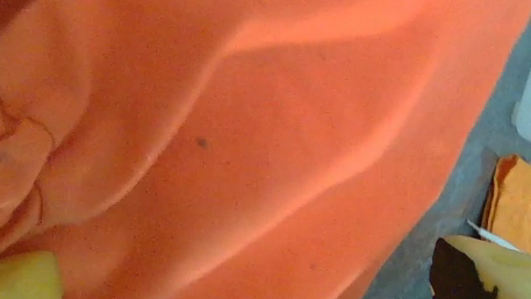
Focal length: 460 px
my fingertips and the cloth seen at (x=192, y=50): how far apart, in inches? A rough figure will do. 2
